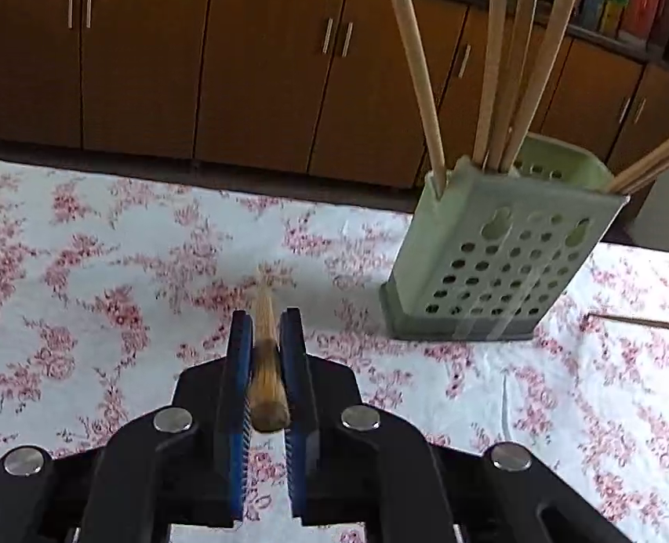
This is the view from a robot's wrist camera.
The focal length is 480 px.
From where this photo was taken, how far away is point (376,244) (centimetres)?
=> Its depth is about 39.9 centimetres.
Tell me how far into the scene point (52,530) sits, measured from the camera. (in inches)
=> 2.1 inches.
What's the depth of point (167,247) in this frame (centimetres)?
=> Somewhere near 33.5 centimetres.
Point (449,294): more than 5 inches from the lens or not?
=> yes
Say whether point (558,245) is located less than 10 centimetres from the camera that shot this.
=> no
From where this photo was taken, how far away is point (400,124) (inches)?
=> 57.4 inches or so.
